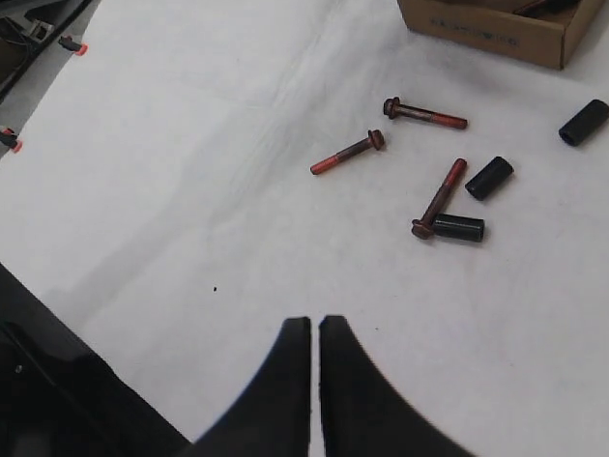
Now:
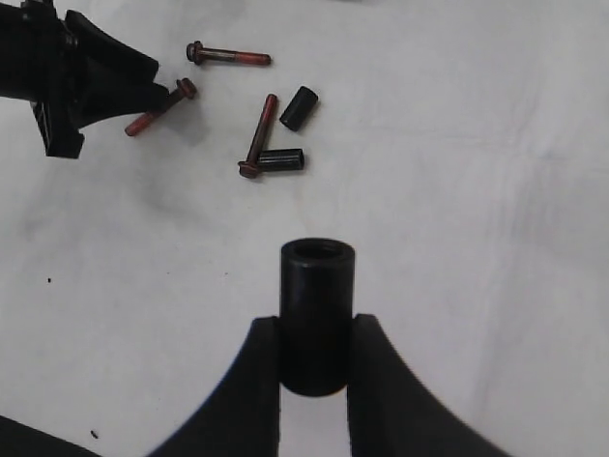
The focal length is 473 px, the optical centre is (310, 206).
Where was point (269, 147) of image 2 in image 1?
[447, 211]
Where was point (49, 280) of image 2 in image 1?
[215, 289]
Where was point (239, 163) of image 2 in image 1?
[413, 221]
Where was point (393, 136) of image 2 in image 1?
[597, 228]
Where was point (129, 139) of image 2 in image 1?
[312, 177]
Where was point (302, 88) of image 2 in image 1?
[497, 158]
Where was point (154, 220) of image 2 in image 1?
[317, 258]
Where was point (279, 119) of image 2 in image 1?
[465, 185]
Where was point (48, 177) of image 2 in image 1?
[236, 197]
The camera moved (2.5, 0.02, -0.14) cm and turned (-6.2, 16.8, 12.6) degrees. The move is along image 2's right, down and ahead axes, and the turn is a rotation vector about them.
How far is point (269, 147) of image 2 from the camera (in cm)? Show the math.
Same point in image 1: (447, 211)
Lens distortion: small
Without the rotation = (447, 211) rotated by (6.2, -16.8, -12.6) degrees = (298, 146)
Disparity in x = 298 - 269 = 29 px
Pixels from centre = 298 - 310 = -12 px
Depth = (focal length × move right - pixels from centre × move ahead) / disparity = (473 × 2.5 - (-12) × (-0.14)) / 29 = (1182.5 - 1.68) / 29 = 1180.82 / 29 = 40.7 cm
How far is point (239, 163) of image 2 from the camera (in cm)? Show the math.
Same point in image 1: (413, 221)
Lens distortion: small
Without the rotation = (413, 221) rotated by (6.2, -16.8, -12.6) degrees = (269, 163)
Disparity in x = 269 - 239 = 30 px
Pixels from centre = 269 - 310 = -41 px
Depth = (focal length × move right - pixels from centre × move ahead) / disparity = (473 × 2.5 - (-41) × (-0.14)) / 30 = (1182.5 - 5.74) / 30 = 1176.76 / 30 = 39.2 cm
